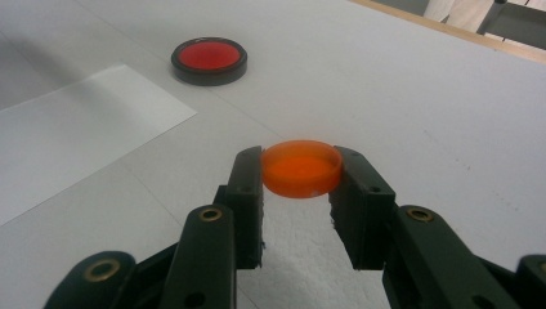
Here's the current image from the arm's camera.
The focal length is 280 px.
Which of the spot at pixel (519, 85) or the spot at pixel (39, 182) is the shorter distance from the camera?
the spot at pixel (39, 182)
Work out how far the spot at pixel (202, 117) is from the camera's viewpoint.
21.5 cm
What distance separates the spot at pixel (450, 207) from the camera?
16.9 cm
